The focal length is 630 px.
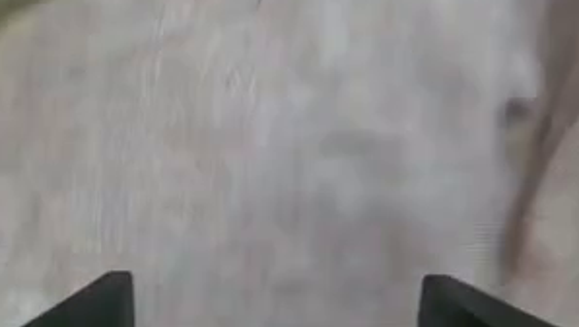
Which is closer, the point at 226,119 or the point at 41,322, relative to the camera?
the point at 41,322

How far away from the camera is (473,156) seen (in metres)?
0.228

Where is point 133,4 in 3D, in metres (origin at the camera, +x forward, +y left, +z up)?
(0.250, 0.063, 0.063)

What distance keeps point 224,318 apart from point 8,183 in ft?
0.309

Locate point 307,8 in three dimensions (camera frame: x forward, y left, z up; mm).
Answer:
(245, -6, 58)

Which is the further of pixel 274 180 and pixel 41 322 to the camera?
pixel 274 180

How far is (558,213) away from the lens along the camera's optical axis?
22.6cm

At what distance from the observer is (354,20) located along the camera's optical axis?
24.2 centimetres

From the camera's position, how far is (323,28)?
0.241m

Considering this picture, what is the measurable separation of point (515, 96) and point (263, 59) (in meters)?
0.091

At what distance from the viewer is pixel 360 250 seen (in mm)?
218

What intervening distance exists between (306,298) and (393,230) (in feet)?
0.124

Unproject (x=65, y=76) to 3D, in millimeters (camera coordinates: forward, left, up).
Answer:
(239, 87, 33)

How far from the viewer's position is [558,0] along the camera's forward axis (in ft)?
0.803

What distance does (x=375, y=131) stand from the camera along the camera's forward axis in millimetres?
228

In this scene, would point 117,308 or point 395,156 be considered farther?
point 395,156

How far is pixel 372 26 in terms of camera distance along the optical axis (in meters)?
0.241

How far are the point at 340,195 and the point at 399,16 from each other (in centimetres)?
7.2

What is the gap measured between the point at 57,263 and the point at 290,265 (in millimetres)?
83

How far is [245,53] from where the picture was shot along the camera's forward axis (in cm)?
24.2

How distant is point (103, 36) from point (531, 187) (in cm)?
16.7
